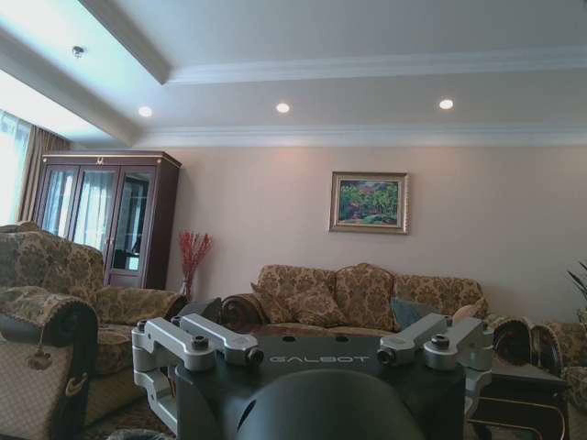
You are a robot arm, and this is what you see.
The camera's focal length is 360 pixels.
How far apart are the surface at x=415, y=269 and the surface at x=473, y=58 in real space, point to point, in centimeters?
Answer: ~190.8 cm
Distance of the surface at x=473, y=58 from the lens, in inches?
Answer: ~107.9 in
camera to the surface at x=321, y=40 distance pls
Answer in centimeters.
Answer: ~272.2 cm
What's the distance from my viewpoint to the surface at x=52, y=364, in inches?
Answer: ~63.3 in
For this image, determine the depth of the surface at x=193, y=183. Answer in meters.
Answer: ~4.147 m
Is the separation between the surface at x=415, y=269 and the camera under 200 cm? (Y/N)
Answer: N
